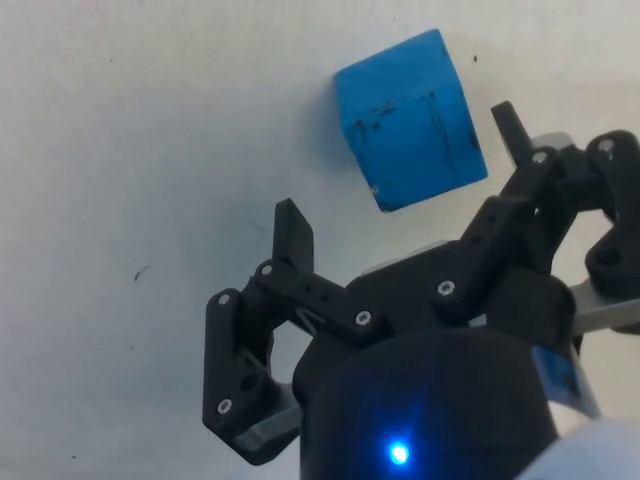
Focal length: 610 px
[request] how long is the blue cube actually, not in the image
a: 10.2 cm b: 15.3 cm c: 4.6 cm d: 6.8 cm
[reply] d
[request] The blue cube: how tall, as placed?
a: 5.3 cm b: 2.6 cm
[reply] a
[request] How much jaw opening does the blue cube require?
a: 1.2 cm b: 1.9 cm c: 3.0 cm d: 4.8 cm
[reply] d
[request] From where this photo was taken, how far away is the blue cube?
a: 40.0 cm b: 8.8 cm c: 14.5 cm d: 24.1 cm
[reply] d
